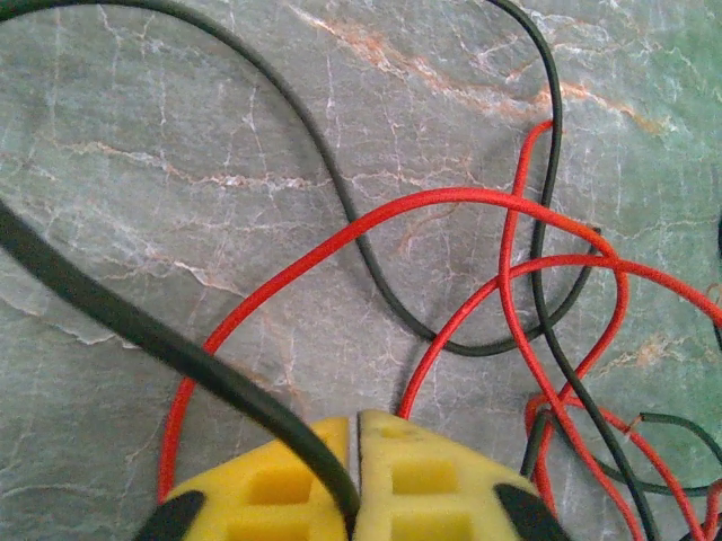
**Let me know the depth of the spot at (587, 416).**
I'd say 165 mm.

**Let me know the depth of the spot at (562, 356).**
I'd say 151 mm.

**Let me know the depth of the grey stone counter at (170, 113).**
I'd say 109 mm.

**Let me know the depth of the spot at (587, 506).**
I'd say 162 mm.

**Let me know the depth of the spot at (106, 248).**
I'd say 101 mm.

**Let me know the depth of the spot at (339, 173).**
I'd say 127 mm.

